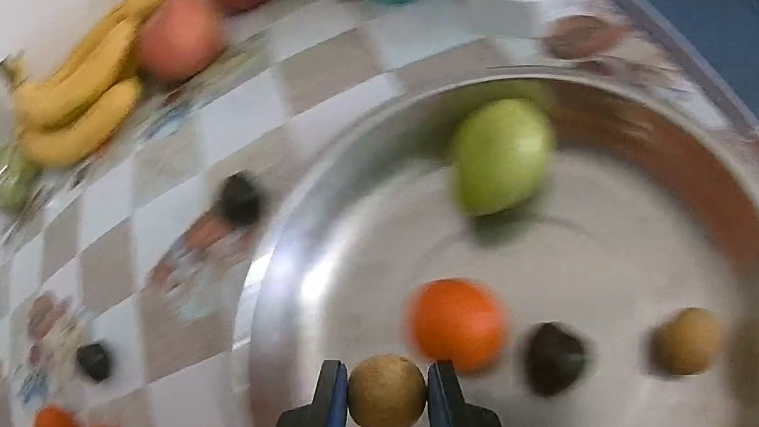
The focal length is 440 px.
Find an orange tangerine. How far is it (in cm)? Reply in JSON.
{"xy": [458, 324], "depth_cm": 14.7}
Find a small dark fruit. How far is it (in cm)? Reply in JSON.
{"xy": [554, 358], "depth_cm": 14.5}
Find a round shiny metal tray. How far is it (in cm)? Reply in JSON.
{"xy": [633, 247], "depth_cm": 16.6}
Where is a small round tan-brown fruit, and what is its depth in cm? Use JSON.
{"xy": [387, 393], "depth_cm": 11.4}
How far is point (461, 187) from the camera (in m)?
0.18
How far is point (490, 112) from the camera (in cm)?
17.1
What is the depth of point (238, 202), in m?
0.22
